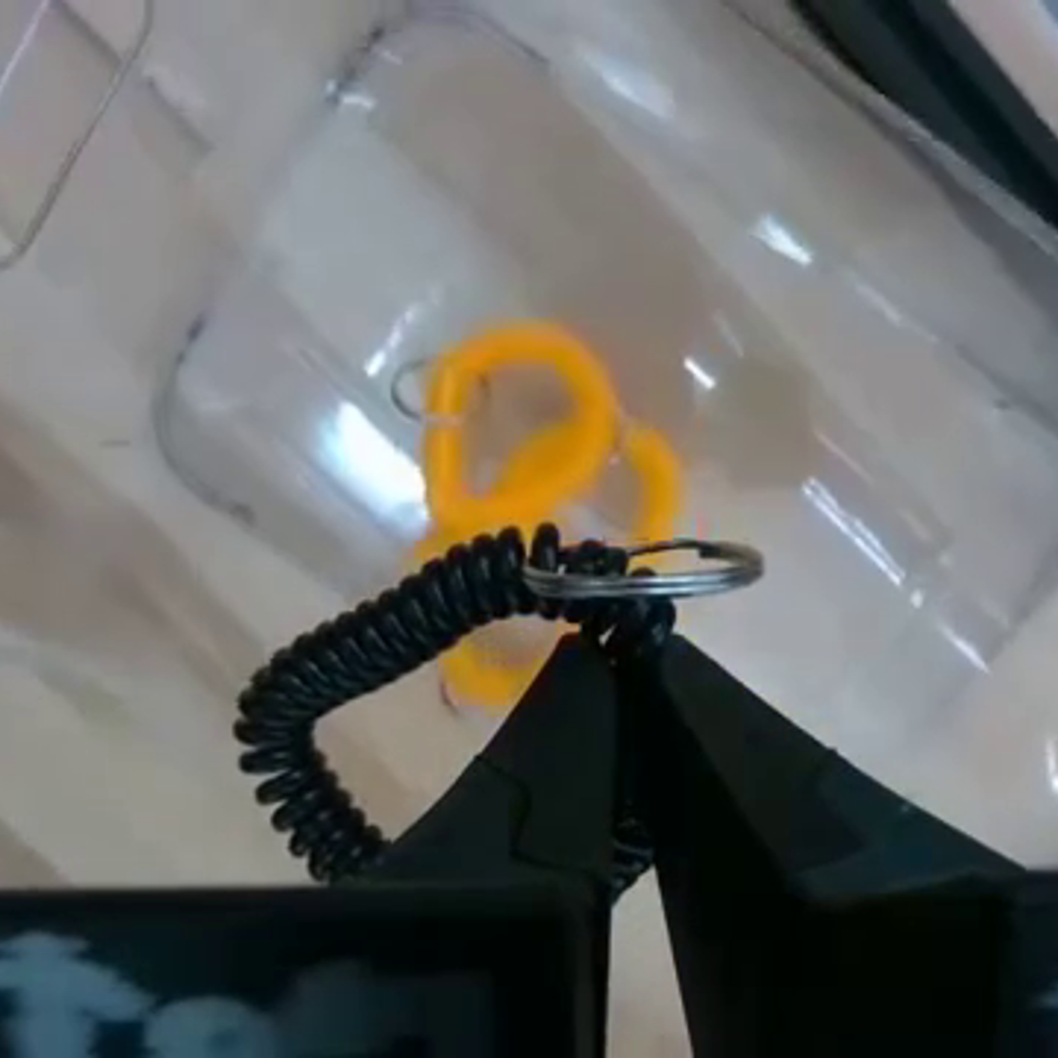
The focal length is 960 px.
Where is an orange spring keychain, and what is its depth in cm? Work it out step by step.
Pixel: (559, 465)
Opposite edges: (425, 446), (648, 426)
Apparent span = √((648 - 425)² + (446 - 426)²) = 224 px
True span ≈ 6.0 cm
Distance = focal length × true span / apparent span = 960 × 6.0 / 224 = 25.7 cm
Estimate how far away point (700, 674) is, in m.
0.094
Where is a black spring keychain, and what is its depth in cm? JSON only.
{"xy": [501, 577], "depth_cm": 11.9}
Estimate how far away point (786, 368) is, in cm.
25.2
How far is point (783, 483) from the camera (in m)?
0.258
